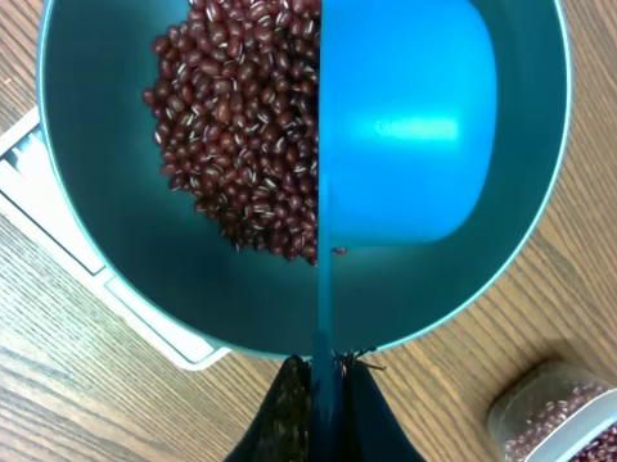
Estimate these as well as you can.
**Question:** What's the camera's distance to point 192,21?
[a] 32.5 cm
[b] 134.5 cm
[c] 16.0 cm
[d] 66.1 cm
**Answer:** c

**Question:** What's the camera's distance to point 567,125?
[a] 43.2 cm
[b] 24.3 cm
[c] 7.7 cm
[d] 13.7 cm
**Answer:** d

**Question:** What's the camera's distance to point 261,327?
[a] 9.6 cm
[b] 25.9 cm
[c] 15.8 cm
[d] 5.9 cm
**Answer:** c

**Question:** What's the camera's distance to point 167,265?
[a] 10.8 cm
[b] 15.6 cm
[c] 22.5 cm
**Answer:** b

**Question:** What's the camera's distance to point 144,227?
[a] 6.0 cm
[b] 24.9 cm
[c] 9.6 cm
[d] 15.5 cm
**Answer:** d

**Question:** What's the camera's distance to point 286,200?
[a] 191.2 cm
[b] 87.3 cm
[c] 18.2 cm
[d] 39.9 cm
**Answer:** c

